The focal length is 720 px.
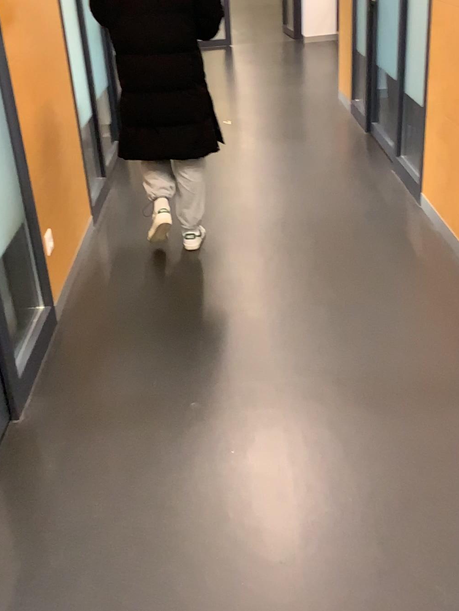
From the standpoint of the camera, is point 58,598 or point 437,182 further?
point 437,182

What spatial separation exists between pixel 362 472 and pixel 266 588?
0.49m

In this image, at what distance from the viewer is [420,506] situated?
6.64ft

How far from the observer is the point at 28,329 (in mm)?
2844

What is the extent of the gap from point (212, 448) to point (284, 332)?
28.6 inches

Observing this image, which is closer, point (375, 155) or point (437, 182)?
point (437, 182)

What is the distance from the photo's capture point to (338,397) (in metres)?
2.49

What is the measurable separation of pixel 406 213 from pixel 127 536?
2523mm

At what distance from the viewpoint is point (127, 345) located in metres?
2.87

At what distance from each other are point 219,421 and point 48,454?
21.8 inches

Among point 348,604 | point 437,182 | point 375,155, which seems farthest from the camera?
point 375,155

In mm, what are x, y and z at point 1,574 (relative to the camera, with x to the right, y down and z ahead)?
(-586, 687, 1908)

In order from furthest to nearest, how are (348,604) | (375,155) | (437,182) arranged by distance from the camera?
1. (375,155)
2. (437,182)
3. (348,604)

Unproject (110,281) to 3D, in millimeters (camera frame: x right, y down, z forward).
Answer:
(-560, -113, 3387)

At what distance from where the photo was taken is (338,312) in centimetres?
300

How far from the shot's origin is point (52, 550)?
1.97 metres

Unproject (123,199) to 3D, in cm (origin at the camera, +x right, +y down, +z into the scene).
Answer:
(-65, -65, 437)

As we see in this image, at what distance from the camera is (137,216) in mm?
4095

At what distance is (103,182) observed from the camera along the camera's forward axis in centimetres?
463

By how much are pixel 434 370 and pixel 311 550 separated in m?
0.94

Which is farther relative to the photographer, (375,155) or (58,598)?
(375,155)

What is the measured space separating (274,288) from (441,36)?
57.9 inches

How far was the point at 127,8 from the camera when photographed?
3.06m
